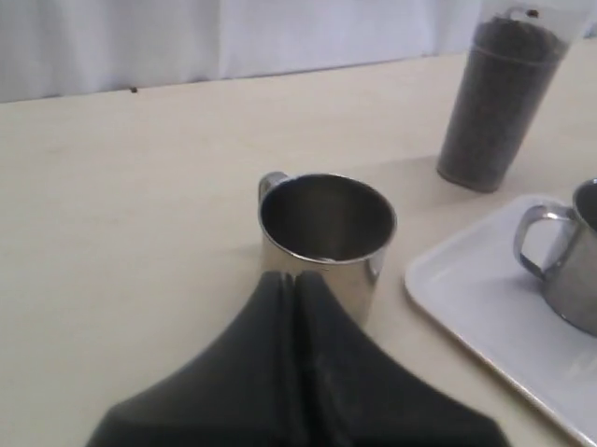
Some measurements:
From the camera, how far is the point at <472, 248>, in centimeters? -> Around 36.1 centimeters
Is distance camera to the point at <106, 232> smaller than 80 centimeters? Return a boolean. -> True
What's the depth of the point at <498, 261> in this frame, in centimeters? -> Around 35.4 centimeters
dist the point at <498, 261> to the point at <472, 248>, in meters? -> Around 0.021 meters
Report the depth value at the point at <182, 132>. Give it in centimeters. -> Around 48.8 centimeters
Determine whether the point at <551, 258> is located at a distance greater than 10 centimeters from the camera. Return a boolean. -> True
